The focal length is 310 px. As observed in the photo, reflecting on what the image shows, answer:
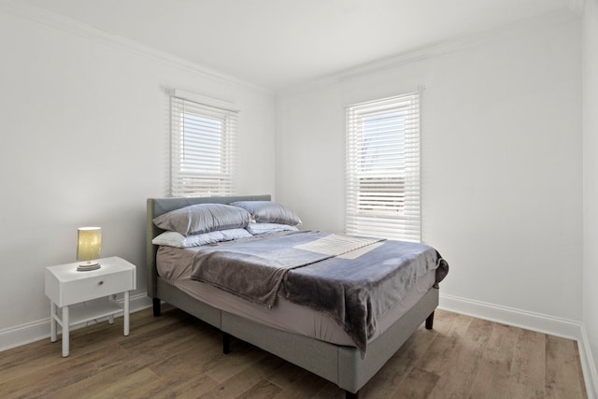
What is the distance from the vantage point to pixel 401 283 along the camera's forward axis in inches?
78.5

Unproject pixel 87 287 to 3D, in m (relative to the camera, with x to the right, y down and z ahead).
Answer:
(-1.57, 0.65, 2.33)

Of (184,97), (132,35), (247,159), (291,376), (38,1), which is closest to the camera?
(291,376)

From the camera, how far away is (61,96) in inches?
105

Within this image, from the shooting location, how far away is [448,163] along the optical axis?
316 centimetres

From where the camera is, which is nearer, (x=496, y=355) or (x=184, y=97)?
(x=496, y=355)

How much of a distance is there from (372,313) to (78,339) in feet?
7.86

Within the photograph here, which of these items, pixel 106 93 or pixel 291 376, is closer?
pixel 291 376

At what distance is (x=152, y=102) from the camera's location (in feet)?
10.7

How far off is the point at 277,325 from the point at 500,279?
2.21 meters

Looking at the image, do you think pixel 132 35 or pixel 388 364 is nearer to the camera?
pixel 388 364

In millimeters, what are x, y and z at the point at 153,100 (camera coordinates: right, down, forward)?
(-1517, -1034, 3266)

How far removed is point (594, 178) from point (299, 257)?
194cm

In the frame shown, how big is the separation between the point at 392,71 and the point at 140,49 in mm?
2655

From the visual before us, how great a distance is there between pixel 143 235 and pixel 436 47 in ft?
11.6

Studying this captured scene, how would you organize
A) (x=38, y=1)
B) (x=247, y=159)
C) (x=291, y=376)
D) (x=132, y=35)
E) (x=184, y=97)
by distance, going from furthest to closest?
(x=247, y=159) > (x=184, y=97) > (x=132, y=35) > (x=38, y=1) > (x=291, y=376)

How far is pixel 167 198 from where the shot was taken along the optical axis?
3154 millimetres

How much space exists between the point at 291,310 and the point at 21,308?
7.43 ft

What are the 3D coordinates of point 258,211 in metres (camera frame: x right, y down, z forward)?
(-0.45, 0.13, 3.47)

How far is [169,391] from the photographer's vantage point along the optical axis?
188cm

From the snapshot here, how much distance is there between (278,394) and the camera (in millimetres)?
1854

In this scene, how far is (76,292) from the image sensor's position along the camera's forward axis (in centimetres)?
228

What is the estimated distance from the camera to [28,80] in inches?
98.2
